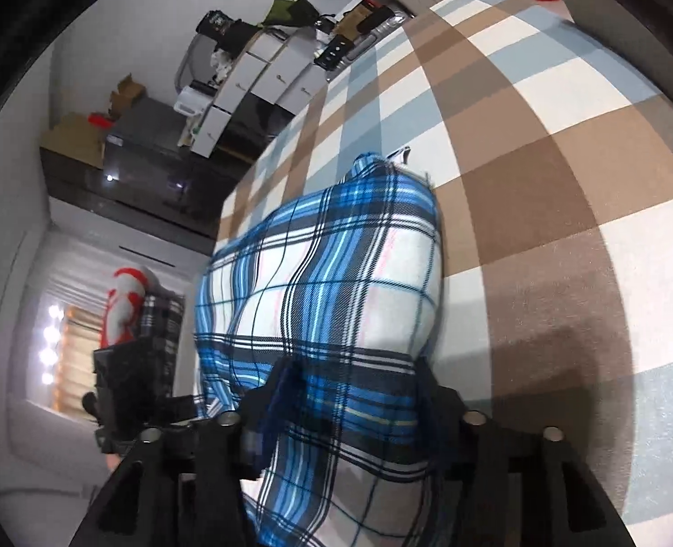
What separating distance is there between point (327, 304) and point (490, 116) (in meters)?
0.15

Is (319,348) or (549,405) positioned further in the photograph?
(319,348)

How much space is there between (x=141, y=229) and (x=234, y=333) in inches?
106.07

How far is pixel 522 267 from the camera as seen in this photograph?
99 millimetres

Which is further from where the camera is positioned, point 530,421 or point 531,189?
point 531,189

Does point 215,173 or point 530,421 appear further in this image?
point 215,173

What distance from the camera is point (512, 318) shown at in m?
0.10

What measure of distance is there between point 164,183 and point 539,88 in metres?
2.22

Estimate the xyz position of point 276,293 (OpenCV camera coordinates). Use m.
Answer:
(-0.030, 0.010, 0.138)

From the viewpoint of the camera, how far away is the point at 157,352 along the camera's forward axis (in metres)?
0.46

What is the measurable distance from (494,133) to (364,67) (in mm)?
347

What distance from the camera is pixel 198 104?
122.5 cm

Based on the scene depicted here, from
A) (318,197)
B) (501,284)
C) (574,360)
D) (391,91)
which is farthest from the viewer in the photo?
(391,91)

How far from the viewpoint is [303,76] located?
3.759 ft

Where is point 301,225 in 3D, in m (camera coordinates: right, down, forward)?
(-0.018, -0.025, 0.146)

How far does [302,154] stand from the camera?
387 millimetres

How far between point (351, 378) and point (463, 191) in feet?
0.37

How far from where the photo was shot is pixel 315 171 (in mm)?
317

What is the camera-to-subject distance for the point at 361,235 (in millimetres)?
122

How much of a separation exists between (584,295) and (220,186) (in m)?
2.08

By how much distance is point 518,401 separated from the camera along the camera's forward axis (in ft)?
0.26

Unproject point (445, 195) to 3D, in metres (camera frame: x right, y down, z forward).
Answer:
(0.062, -0.045, 0.148)

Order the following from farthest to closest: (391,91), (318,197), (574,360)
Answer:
(391,91) → (318,197) → (574,360)
